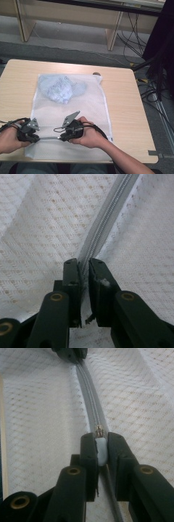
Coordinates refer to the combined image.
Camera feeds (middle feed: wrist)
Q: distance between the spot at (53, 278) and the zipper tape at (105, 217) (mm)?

Just about 56 millimetres.

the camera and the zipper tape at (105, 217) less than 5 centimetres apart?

no

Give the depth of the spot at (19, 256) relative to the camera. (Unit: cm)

Its depth is about 11.2 centimetres.

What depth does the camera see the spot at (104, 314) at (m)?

0.075 metres.

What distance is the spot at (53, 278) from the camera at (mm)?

About 111 millimetres.

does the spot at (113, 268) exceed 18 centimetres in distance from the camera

no

